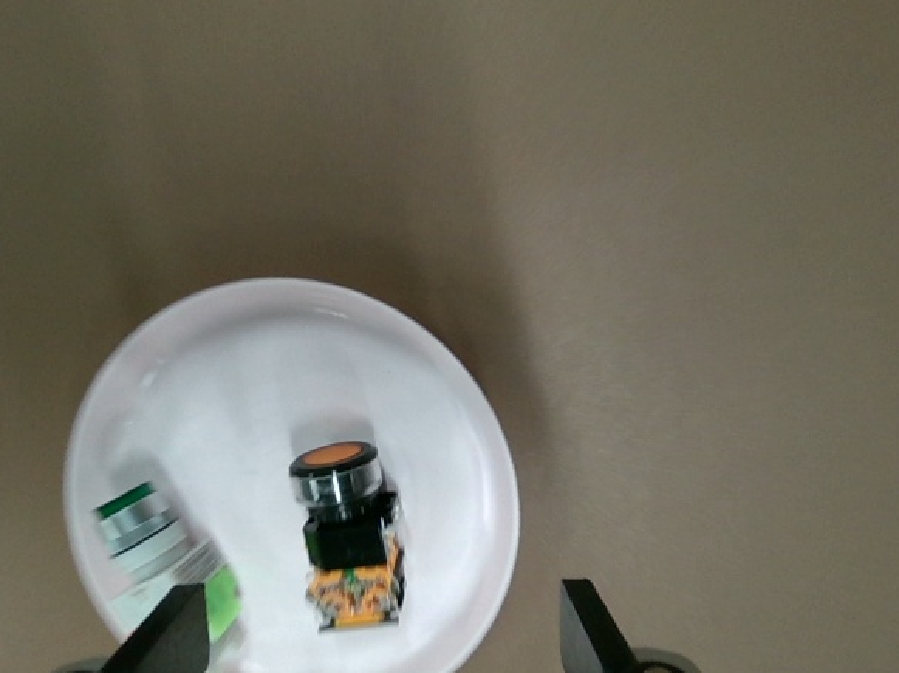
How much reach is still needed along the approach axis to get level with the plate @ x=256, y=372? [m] 0.087
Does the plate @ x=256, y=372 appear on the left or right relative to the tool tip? left
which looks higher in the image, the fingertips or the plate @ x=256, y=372 the plate @ x=256, y=372
